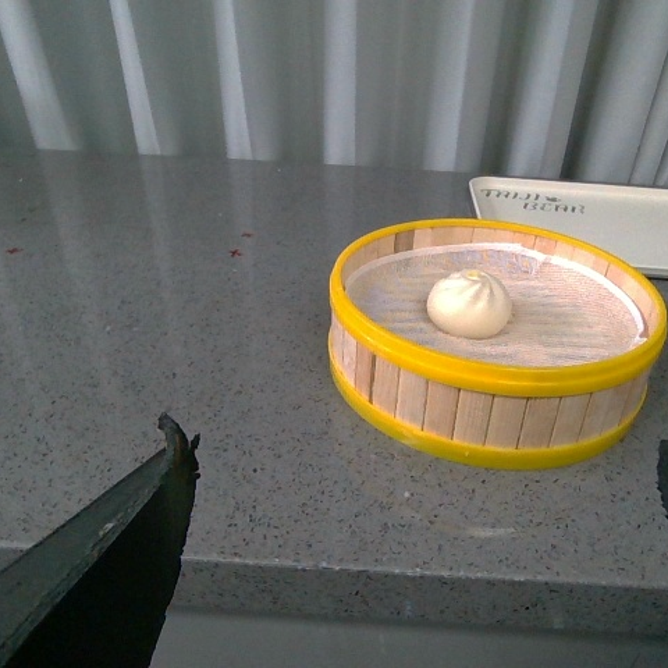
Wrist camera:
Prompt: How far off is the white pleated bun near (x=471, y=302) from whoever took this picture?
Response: 36.8 centimetres

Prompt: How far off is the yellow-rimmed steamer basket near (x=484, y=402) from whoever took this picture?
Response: 29.4 centimetres

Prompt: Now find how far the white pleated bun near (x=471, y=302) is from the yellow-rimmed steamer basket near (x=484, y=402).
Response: 9.4 centimetres

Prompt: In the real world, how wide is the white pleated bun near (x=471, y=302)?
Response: 5.8 centimetres

